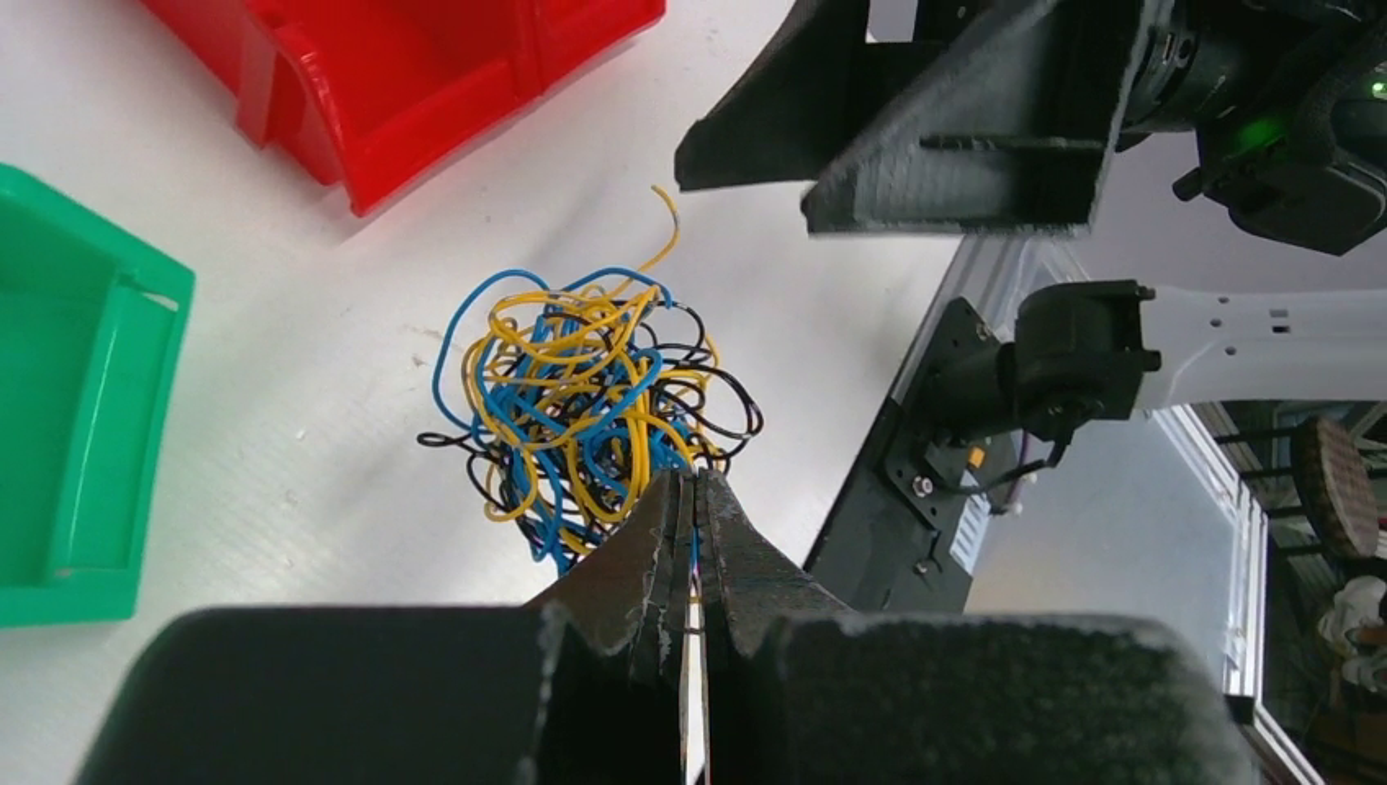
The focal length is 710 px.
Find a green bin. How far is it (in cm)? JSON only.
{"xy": [94, 290], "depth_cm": 23.6}
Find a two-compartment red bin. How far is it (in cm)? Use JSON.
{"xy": [368, 80], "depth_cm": 33.5}
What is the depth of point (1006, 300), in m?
0.636
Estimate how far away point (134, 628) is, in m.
0.240
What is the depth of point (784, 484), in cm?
42.9
